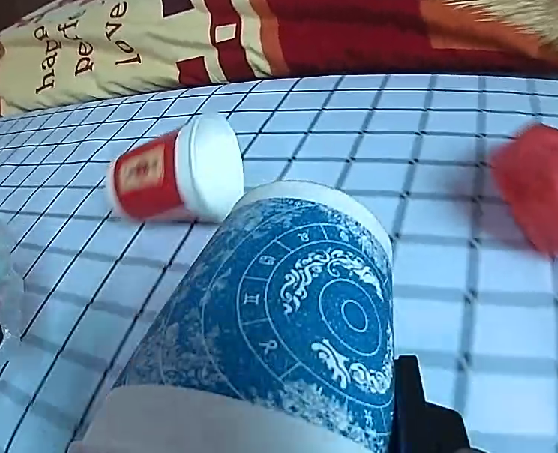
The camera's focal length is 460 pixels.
In camera coordinates, the blue-and-white patterned paper cup seen at 280,334 has a depth of 8 cm.
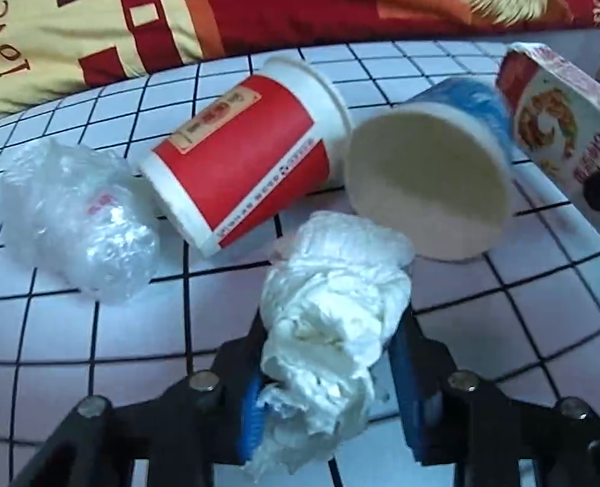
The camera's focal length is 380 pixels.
In camera coordinates, point 186,391 has a depth of 8 cm.
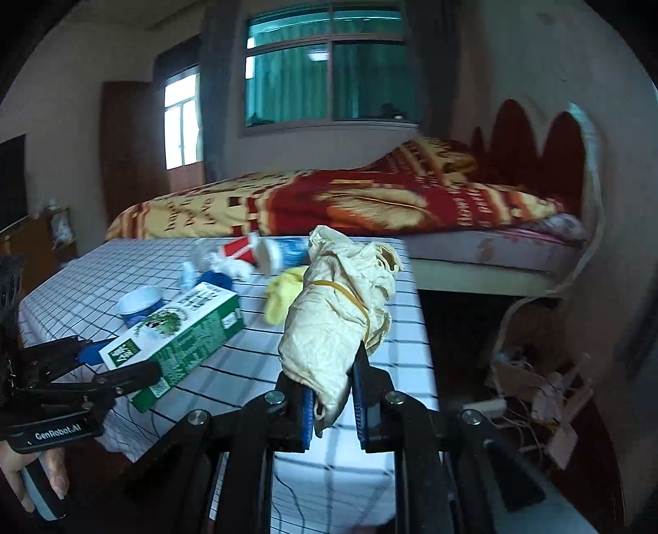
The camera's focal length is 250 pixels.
In camera coordinates, the crumpled cream paper wad seen at 337,312 has a depth of 11 cm.
